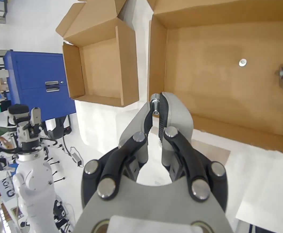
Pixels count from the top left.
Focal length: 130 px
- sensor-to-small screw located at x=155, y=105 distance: 12.6 centimeters
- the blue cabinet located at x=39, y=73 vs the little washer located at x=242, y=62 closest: the little washer
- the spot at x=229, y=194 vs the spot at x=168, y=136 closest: the spot at x=168, y=136
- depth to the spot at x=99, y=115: 55.6 centimeters
